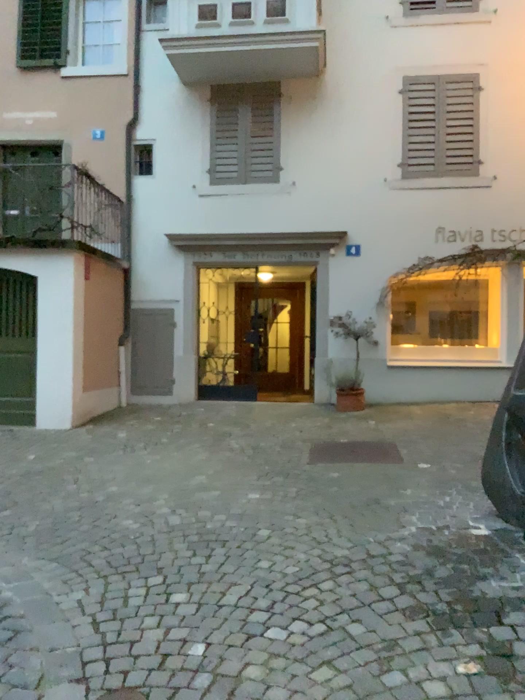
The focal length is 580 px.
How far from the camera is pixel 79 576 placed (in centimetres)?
315

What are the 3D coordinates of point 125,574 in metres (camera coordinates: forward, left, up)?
(3.15, 0.73, -1.25)

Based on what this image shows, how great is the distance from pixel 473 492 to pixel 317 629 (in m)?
2.00

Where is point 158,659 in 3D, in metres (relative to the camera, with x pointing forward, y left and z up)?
(2.37, 0.42, -1.28)

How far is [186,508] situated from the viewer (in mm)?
4137

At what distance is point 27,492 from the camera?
4605 mm

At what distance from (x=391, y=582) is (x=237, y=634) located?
80 centimetres

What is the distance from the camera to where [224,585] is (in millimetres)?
2945

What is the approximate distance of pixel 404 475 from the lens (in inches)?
180

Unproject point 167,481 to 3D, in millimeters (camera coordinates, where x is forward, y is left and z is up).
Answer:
(4809, 779, -1144)

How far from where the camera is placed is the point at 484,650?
223cm

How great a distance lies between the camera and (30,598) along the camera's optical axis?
2920mm

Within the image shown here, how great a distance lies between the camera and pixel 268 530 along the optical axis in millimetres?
3629

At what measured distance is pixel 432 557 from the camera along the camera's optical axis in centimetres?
304
